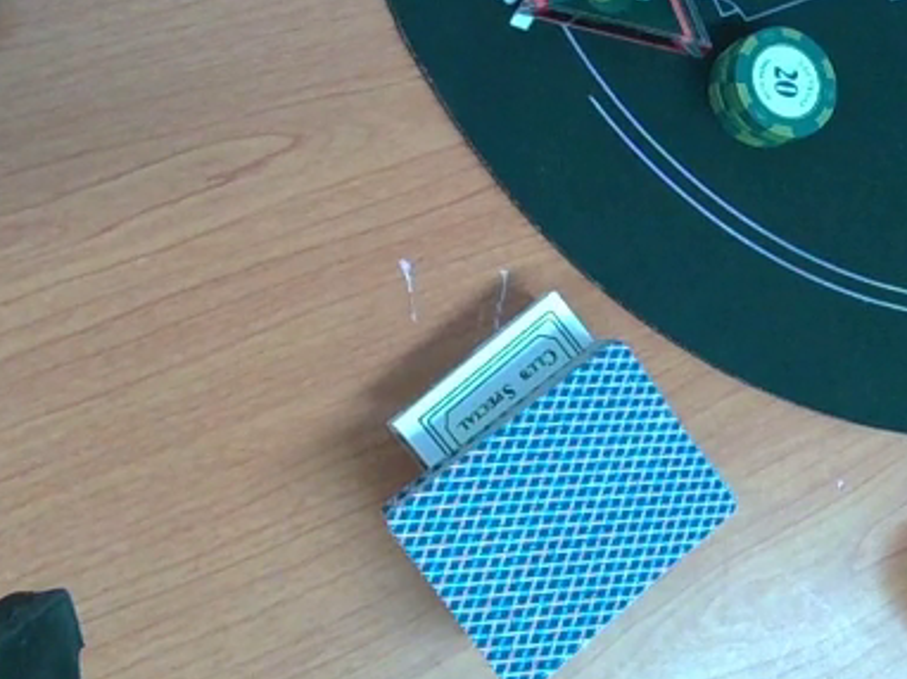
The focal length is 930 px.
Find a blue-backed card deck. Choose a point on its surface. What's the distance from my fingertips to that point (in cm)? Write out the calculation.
Where the fingertips would meet: pixel (508, 650), depth ~ 9.5 cm
Blue-backed card deck: pixel (549, 523), depth ~ 26.0 cm
Ahead = object depth - fingertip depth = 26.0 - 9.5 = 16.5 cm
Right of the fingertips ~ 1.3 cm
Down from the fingertips ~ 2.4 cm
Straight-line distance = sqrt(ahead**2 + right**2 + down**2) = sqrt(16.5**2 + 1.3**2 + 2.4**2) = 16.7 cm
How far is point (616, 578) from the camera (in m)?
0.264
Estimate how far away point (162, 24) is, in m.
0.286
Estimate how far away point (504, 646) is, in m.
0.252
